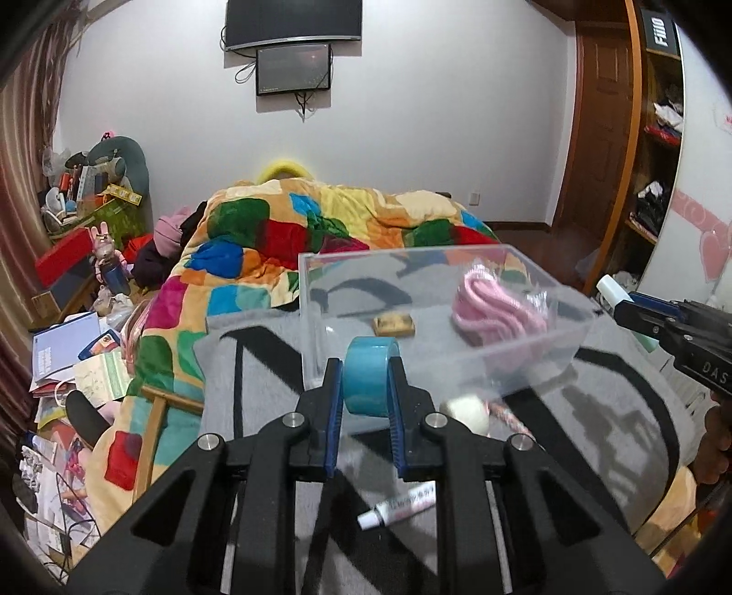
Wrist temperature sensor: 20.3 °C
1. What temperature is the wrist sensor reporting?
20.3 °C
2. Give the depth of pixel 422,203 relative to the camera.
I'd say 839 millimeters.
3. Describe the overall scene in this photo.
This is a cluttered bedroom seen from behind a dark two-jawed gripper, with a second gripper at the right. A clear plastic bin sits on a grey and black cloth, with a colourful patchwork bed cover behind it. Piles of belongings fill the left side, and screens hang on the pale far wall.
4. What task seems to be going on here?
Putting small items into a clear bin
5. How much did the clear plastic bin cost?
The photo gives no way to tell what the bin cost.
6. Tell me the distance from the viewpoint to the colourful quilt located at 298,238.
About 679 millimeters.
